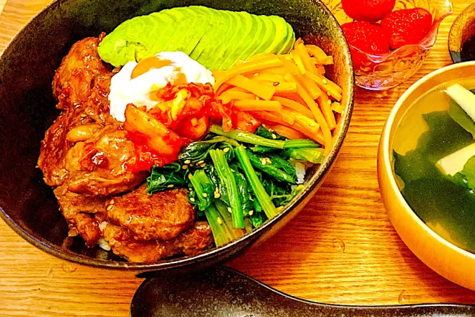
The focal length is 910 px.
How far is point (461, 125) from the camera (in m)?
0.46
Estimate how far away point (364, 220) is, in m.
0.47
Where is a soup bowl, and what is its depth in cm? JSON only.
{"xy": [473, 262], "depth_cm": 40.7}
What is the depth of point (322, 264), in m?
0.46
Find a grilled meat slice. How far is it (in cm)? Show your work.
Location: (157, 246)
Edge pixels: (108, 243), (212, 242)
Size in the image = sqrt((212 - 108)^2 + (243 - 242)^2) = 104 px
Physical size: about 5.0 cm
Depth = focal length * physical size / size in the image = 910 * 5.0 / 104 = 43.8 cm
